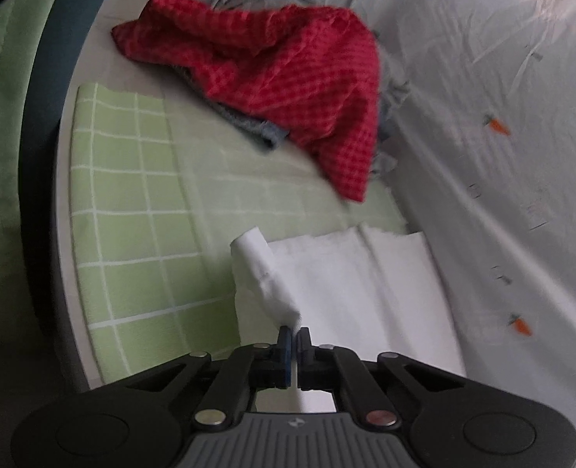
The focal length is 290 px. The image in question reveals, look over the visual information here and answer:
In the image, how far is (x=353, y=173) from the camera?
0.42 m

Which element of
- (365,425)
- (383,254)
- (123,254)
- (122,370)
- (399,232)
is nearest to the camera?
(365,425)

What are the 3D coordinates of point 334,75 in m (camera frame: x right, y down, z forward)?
(0.059, -0.209, 0.338)

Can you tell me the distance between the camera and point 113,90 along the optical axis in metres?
0.21

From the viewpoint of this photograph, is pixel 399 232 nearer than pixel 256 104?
No

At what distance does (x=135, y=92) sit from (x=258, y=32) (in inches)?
5.69

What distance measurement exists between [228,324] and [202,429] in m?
0.16

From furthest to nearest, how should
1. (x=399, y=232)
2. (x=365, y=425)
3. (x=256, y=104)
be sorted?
(x=399, y=232) > (x=256, y=104) > (x=365, y=425)

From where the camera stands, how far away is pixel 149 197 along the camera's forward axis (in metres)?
0.20

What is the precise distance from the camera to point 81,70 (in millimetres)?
192

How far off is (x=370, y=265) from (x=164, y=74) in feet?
1.22

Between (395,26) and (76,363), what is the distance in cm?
73.9

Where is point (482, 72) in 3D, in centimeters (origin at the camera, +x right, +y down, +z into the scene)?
(42.6, -37.6, 46.8)

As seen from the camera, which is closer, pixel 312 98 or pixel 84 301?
pixel 84 301

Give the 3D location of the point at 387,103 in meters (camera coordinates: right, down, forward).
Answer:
(0.173, -0.235, 0.459)

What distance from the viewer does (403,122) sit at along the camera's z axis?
59.9 cm

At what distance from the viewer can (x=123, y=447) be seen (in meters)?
0.04

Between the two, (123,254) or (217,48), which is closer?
(123,254)

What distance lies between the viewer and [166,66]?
0.28 meters

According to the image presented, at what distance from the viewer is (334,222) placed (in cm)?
38.9

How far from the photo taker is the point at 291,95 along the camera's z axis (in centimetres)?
32.5

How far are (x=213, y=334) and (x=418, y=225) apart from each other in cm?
57.0

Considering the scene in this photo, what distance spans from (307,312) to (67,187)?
234 mm
